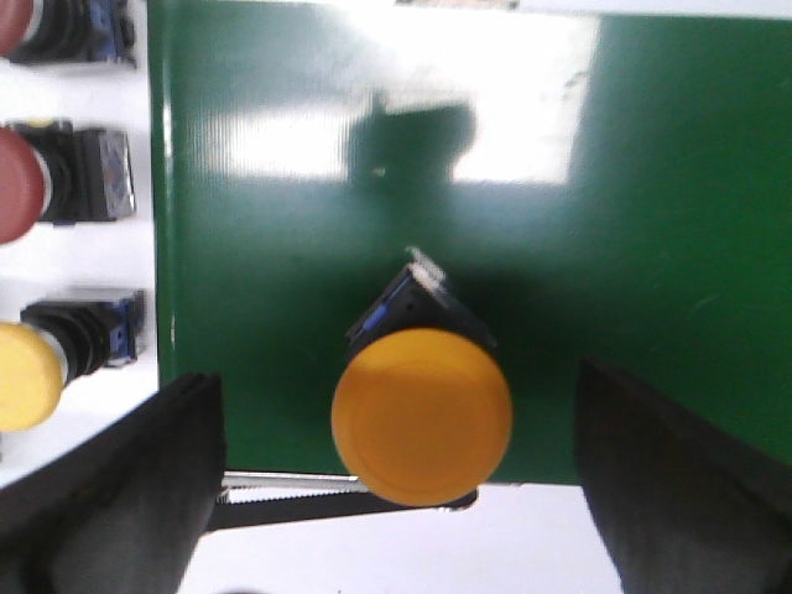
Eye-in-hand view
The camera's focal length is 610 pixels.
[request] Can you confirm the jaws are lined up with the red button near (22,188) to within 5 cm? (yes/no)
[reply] No.
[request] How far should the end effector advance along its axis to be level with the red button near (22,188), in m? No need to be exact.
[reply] 0.09 m.
